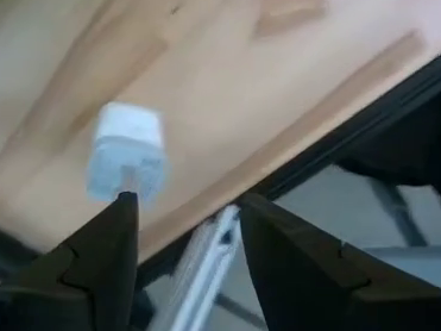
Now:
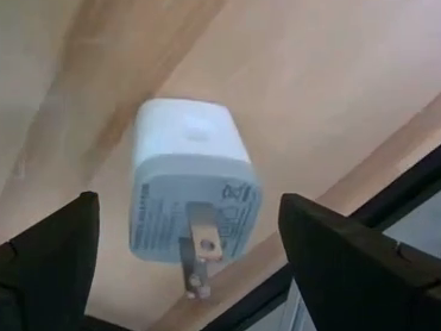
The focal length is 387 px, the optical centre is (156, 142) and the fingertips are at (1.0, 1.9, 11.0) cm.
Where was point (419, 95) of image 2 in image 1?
[274, 127]
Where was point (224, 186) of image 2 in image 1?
[143, 158]
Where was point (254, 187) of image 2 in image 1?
[162, 162]
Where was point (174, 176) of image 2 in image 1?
[119, 148]
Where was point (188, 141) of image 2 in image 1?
[129, 130]
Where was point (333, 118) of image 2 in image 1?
[222, 132]
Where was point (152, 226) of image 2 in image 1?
[102, 177]
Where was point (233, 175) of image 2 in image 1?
[153, 154]
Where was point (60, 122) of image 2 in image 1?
[49, 107]
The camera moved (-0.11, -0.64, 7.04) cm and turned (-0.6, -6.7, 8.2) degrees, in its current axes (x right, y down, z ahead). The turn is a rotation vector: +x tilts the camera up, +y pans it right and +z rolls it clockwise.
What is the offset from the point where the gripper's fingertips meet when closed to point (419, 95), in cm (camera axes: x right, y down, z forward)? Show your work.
Match in image 1: (274, 127)
Lens distortion: small
Corrected for the turn = (274, 127) rotated by (0.6, 6.7, -8.2) degrees = (322, 101)
Parallax in x = 322 − 419 = -97 px
Pixels from centre = 322 − 156 = 166 px
Depth = (focal length × move right − pixels from centre × move ahead) / parallax = (387 × (-0.11) − 166 × 7.04) / (-97) = (-42.57 − 1168.64) / (-97) = -1211.21 / (-97) = 12.5 cm
Right of the camera = (x − centre x) × depth / focal length = (419 − 156) × 12.5 / 387 = 8.5 cm
Down from the camera = (y − centre y) × depth / focal length = (95 − 142) × 12.5 / 387 = -1.5 cm
From the fingertips = (right, down, depth) − fingertips = (8.5, -1.5, 12.5) − (1.0, 1.9, 11.0) = (7.5, -3.4, 1.5) cm
Is that point where the fingertips would close? no
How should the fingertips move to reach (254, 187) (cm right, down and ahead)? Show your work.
Match in image 1: (162, 162)
Lens distortion: small
Corrected for the turn = (162, 162) rotated by (0.6, 6.7, -8.2) degrees = (210, 154)
Parallax in x = 210 − 254 = -44 px
Pixels from centre = 210 − 156 = 54 px
Depth = (focal length × move right − pixels from centre × move ahead) / parallax = (387 × (-0.11) − 54 × 7.04) / (-44) = (-42.57 − 380.16) / (-44) = -422.73 / (-44) = 9.6 cm
Right of the camera = (x − centre x) × depth / focal length = (254 − 156) × 9.6 / 387 = 2.4 cm
Down from the camera = (y − centre y) × depth / focal length = (187 − 142) × 9.6 / 387 = 1.1 cm
From the fingertips = (right, down, depth) − fingertips = (2.4, 1.1, 9.6) − (1.0, 1.9, 11.0) = (1.4, -0.8, -1.4) cm
Is that point where the fingertips would close? maybe
